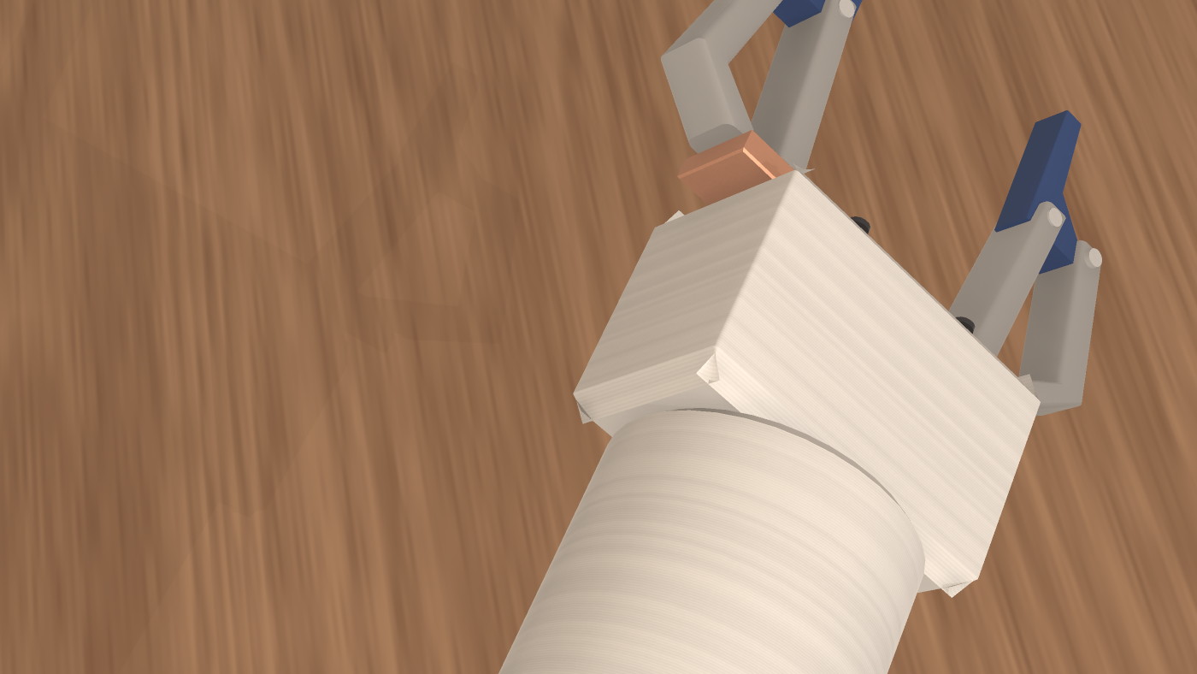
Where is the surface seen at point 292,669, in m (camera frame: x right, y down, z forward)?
(-0.091, 0.098, 0.672)

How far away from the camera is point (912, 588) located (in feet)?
1.451

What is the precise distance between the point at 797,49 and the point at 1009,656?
9.95 inches

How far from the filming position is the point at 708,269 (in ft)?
1.492

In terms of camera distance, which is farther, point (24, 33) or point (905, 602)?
point (24, 33)

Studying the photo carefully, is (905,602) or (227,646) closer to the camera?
(905,602)

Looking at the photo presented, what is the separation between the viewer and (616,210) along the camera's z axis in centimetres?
76.8

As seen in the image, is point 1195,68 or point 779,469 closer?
point 779,469

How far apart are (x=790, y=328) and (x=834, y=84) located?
0.370m

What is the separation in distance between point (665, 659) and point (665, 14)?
44.9cm

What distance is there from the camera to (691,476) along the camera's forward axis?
42.6cm

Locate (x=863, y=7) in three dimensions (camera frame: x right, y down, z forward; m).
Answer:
(0.096, -0.119, 0.820)

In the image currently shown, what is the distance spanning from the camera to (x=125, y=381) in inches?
28.70

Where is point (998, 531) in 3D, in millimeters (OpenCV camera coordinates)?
(123, 60, 699)

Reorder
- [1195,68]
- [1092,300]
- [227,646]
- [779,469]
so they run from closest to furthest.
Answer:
[779,469]
[1092,300]
[227,646]
[1195,68]

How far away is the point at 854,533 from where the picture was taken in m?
0.426

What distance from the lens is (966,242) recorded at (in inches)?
29.95

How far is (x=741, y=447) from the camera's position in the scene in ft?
1.404

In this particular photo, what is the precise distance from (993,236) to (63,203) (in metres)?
0.363

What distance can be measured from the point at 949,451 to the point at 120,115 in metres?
0.417

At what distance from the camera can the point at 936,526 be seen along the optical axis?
45.6cm

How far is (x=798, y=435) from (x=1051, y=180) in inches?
5.26

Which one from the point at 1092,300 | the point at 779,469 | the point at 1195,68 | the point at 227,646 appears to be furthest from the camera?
the point at 1195,68
